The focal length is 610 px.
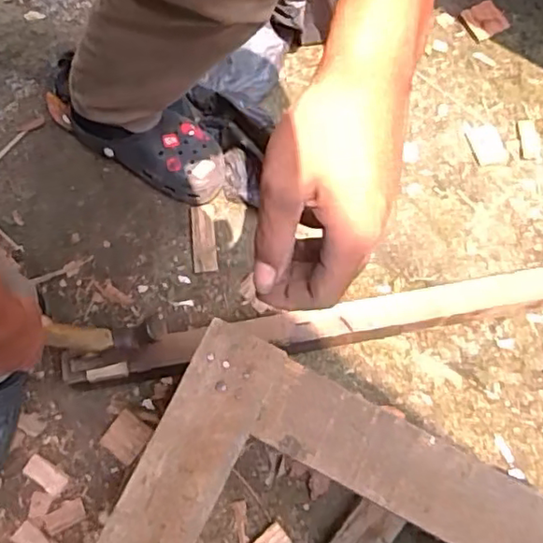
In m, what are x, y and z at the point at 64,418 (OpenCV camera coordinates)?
(-0.280, 0.198, 0.807)

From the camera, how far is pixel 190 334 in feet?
2.765

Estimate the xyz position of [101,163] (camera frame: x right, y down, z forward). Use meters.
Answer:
(-0.257, -0.164, 0.899)

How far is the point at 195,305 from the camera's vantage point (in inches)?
33.68

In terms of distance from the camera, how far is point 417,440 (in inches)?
16.99

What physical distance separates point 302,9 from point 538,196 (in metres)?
0.446

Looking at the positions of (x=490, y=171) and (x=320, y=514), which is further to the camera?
(x=490, y=171)

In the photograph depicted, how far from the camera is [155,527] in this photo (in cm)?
38.4

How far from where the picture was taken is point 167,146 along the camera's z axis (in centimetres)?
85.6

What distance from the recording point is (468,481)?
1.397ft

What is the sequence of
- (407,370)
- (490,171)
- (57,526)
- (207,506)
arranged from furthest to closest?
(490,171), (407,370), (57,526), (207,506)

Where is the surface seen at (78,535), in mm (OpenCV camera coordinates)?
(-247, 337, 770)

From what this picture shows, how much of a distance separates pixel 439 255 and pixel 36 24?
2.410 feet

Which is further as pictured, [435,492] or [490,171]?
[490,171]

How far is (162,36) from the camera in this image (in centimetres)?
61.6

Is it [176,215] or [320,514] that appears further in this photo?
[176,215]

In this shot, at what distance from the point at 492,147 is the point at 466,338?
30.0cm

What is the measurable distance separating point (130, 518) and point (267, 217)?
0.709 ft

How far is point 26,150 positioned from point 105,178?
133 millimetres

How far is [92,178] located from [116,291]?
17.9 cm

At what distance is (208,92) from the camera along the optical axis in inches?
35.74

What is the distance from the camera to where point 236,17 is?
0.521 metres

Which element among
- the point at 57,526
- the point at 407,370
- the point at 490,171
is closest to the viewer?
the point at 57,526
